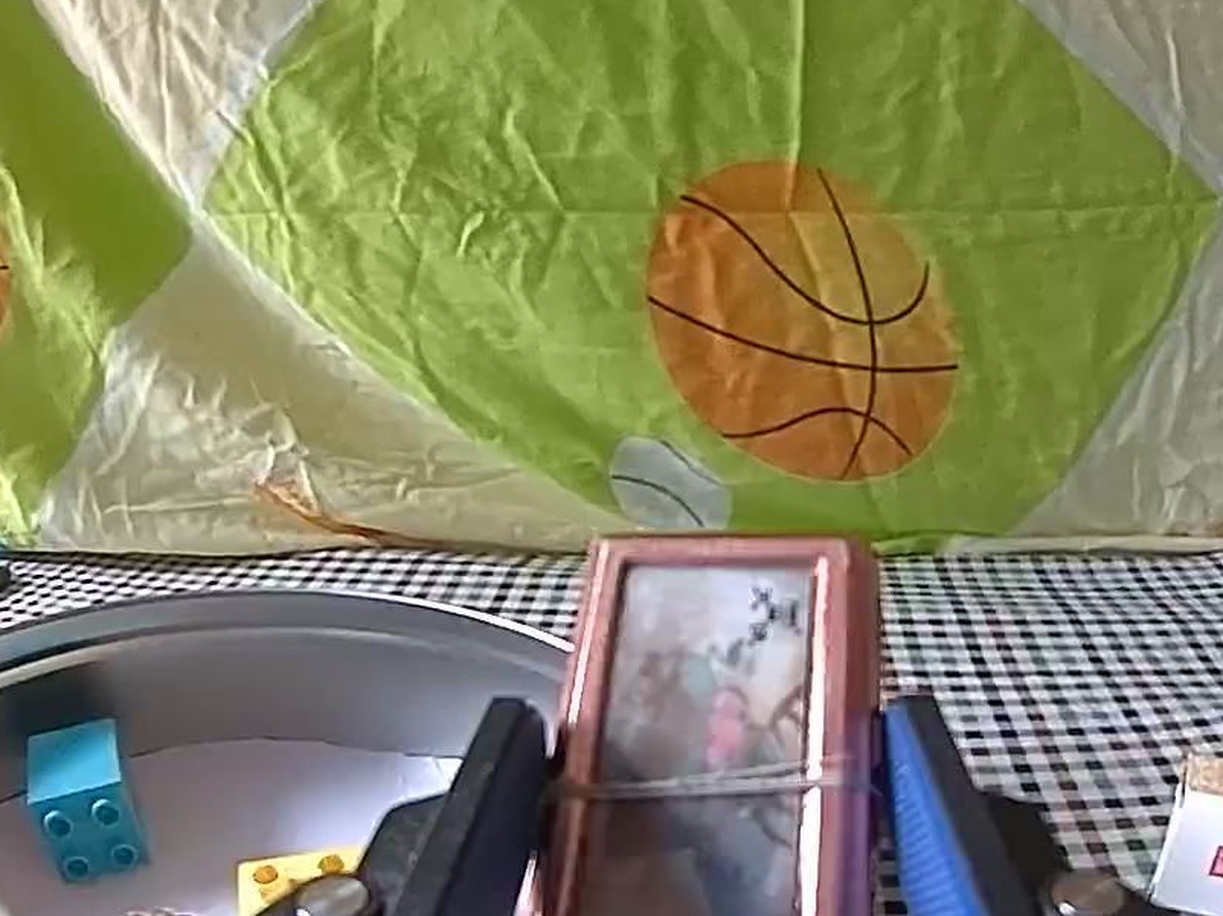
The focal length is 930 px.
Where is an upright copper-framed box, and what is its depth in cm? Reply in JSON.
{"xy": [705, 790], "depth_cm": 11.3}
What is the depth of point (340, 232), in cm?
42.6
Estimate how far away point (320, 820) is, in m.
0.26
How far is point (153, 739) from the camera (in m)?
0.28
